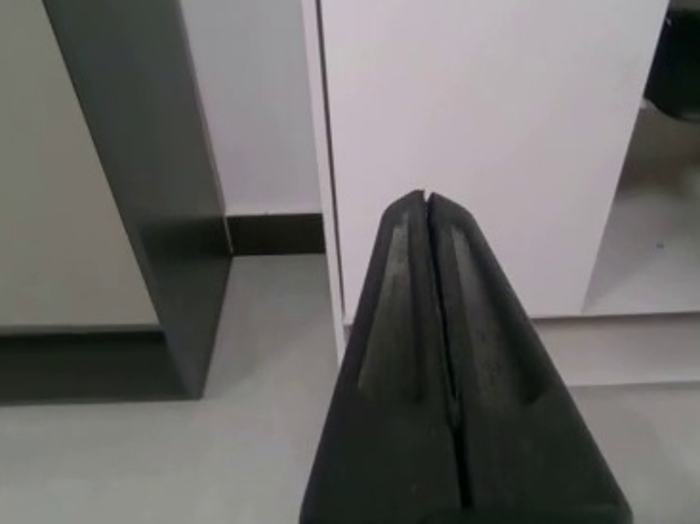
depth separation pixel x=18, y=141 to pixel x=271, y=374	9.3 in
Distance (pixel x=14, y=517, pixel x=441, y=181)	19.6 in
depth at pixel x=329, y=147	18.1 in
range pixel x=0, y=25 to pixel x=271, y=374	16.8 in
